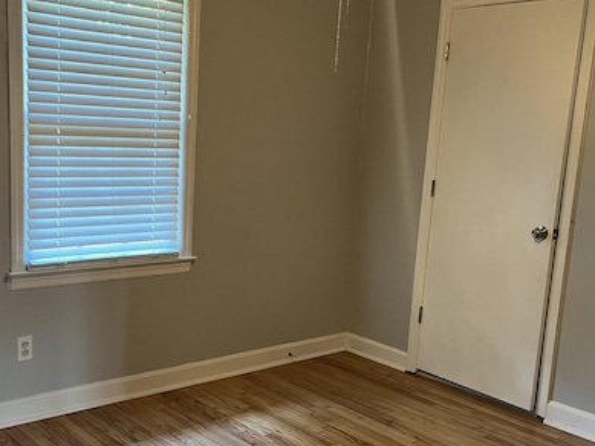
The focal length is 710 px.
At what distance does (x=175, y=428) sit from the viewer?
3281 mm

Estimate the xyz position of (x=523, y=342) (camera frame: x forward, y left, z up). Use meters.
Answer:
(3.70, -1.19, -0.63)

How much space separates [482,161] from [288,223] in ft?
3.77

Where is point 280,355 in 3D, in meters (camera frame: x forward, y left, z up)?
(4.29, 0.10, -0.81)

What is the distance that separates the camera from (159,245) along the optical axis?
3.62m

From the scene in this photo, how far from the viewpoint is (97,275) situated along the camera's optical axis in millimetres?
3384

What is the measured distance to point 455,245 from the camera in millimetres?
4008

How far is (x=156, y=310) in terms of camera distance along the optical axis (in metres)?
3.65

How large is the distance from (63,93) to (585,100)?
7.92 feet

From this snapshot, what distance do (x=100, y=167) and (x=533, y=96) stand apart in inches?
85.0

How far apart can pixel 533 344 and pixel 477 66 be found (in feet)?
4.93

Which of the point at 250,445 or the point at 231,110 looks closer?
the point at 250,445

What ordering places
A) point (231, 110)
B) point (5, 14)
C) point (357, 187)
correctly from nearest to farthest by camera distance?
1. point (5, 14)
2. point (231, 110)
3. point (357, 187)

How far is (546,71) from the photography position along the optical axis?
3.57m

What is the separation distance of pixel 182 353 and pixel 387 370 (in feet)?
4.26

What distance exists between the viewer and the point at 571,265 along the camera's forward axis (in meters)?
3.50

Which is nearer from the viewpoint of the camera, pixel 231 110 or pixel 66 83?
pixel 66 83

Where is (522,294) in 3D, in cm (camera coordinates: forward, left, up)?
(370, -117, -37)

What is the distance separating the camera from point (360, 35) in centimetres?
438

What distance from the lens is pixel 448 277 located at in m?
4.05

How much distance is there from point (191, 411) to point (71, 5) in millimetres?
1973

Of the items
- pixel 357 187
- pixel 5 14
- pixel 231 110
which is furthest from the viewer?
pixel 357 187

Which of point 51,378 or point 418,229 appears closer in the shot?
point 51,378
